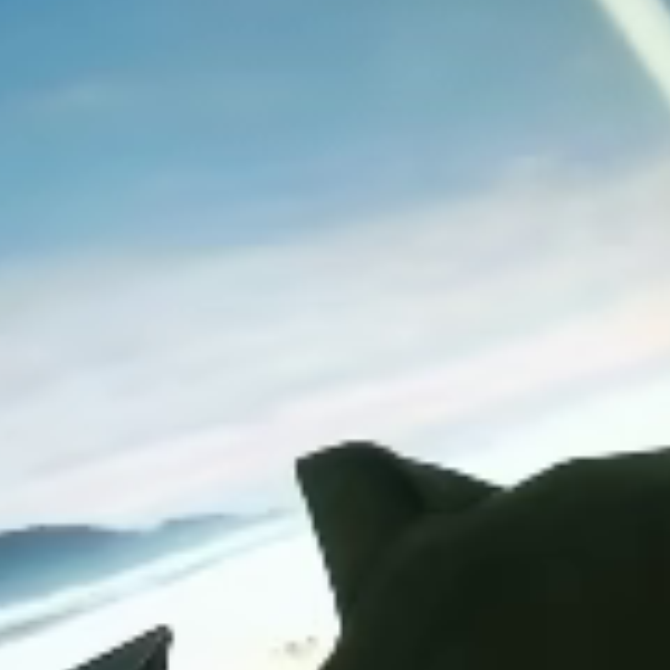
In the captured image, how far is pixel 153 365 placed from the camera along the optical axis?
1.825 ft

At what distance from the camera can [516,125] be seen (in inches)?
25.74

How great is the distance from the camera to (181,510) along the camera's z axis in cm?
51.9

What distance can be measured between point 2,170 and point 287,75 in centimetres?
14.3

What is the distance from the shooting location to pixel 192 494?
52.3cm

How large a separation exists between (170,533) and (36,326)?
0.111m

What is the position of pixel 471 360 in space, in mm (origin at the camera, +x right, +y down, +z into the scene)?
(58, 11, 571)

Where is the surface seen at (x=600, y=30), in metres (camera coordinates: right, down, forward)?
(0.136, -0.156, 0.698)

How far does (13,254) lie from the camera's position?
1.910ft

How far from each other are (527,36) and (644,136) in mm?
83

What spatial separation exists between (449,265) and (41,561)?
0.724ft

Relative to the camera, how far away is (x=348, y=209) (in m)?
0.614

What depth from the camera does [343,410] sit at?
0.552 m

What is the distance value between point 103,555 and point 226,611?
0.052 metres

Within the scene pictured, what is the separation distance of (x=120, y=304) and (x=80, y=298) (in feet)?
0.054

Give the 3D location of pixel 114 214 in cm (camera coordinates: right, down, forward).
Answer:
(-9.6, -5.2, 60.0)

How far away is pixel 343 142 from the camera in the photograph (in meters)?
0.637

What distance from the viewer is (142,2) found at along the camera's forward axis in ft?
2.214
